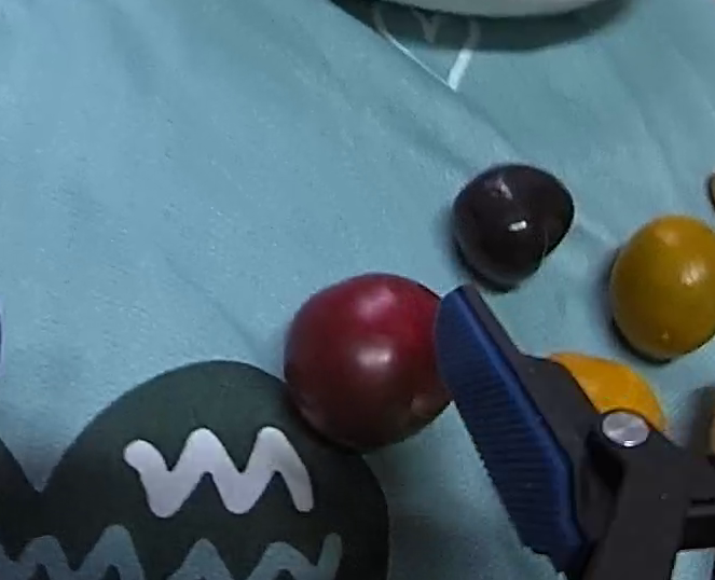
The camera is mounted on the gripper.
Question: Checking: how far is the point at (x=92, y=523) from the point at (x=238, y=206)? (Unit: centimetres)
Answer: 9.3 cm

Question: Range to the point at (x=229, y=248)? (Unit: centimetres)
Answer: 17.2 cm

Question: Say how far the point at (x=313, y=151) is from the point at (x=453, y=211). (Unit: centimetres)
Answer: 4.6 cm

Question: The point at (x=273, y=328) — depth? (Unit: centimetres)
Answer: 16.6 cm

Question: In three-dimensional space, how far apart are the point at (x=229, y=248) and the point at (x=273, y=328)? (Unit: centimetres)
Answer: 2.5 cm

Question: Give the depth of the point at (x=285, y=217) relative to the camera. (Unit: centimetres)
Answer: 18.1 cm

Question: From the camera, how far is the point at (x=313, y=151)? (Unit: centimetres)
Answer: 19.3 cm

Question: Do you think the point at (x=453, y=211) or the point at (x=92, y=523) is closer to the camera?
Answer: the point at (x=92, y=523)

